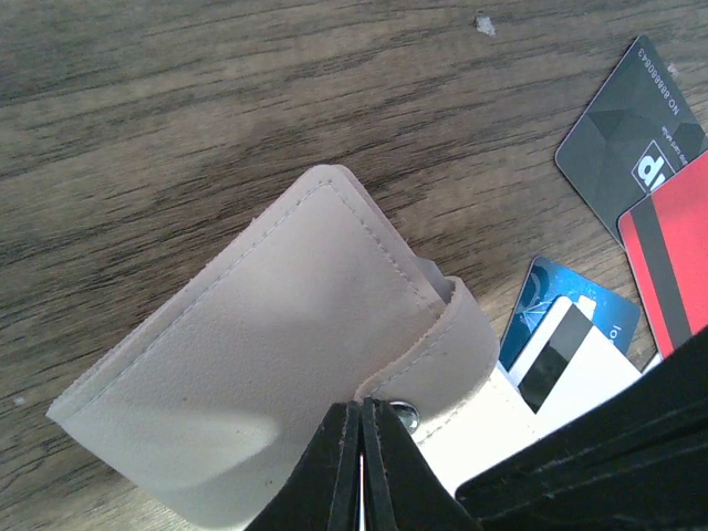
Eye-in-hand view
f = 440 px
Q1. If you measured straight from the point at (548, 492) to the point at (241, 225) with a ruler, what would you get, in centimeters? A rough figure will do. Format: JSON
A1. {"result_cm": 8}

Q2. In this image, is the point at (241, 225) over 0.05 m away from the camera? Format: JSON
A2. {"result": true}

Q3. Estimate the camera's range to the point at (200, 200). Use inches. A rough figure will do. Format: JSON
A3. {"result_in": 4}

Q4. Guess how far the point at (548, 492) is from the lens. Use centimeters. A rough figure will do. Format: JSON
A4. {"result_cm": 6}

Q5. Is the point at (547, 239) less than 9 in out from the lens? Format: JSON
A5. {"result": true}

